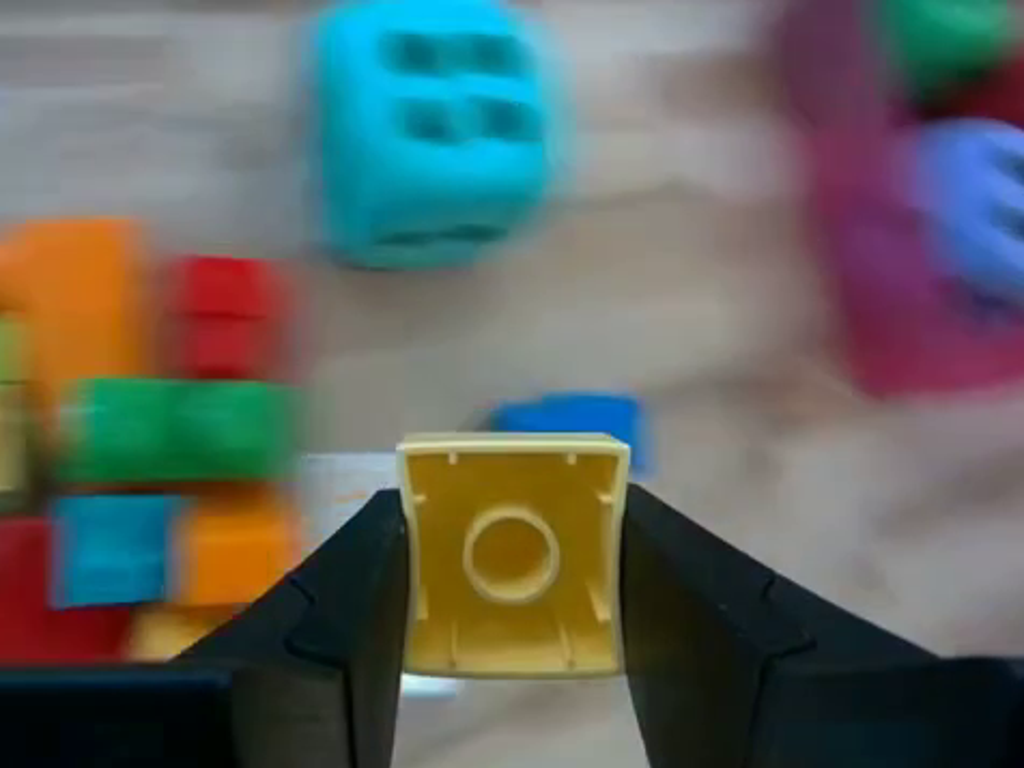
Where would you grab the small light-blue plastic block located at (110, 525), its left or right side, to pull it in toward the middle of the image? right
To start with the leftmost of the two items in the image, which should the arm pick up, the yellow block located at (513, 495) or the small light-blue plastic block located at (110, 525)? the small light-blue plastic block
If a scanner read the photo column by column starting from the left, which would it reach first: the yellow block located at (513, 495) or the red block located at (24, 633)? the red block
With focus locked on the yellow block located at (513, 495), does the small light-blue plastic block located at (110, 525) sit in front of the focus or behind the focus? behind the focus
